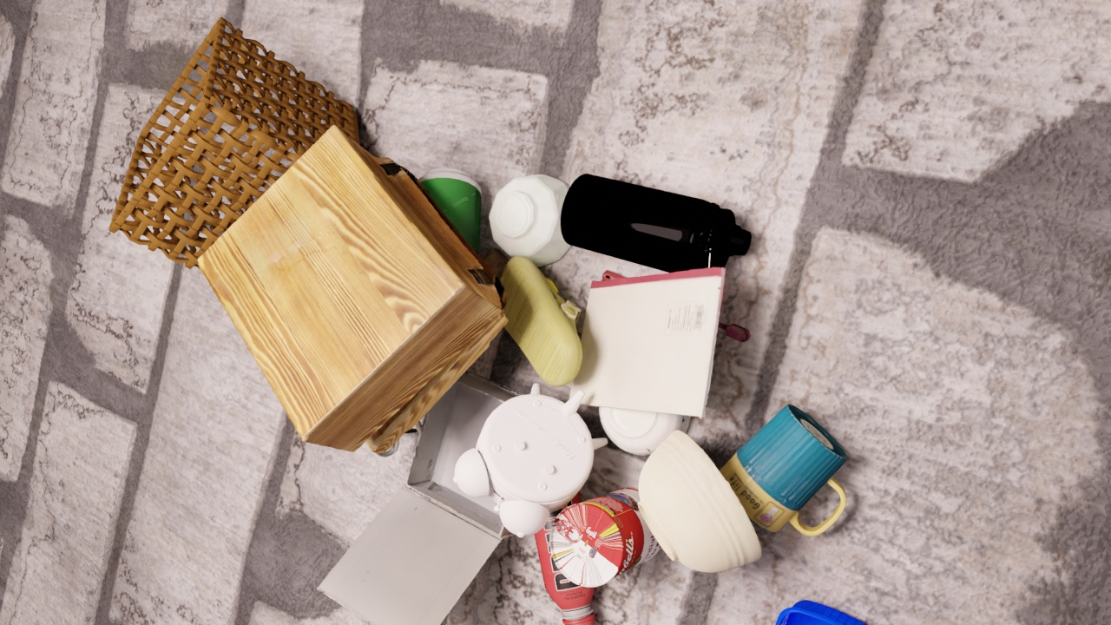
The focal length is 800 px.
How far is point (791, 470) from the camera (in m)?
0.762
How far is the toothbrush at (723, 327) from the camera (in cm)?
90.5
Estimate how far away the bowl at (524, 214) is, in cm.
98.1
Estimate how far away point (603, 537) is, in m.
0.833
